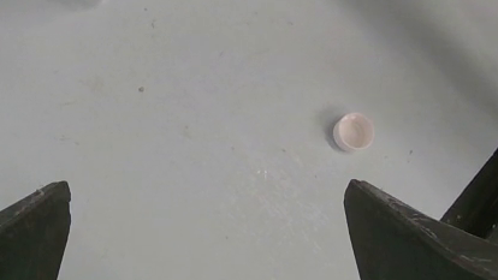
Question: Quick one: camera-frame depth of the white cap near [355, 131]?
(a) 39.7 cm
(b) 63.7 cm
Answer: a

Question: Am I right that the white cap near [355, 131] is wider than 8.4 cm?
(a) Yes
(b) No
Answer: b

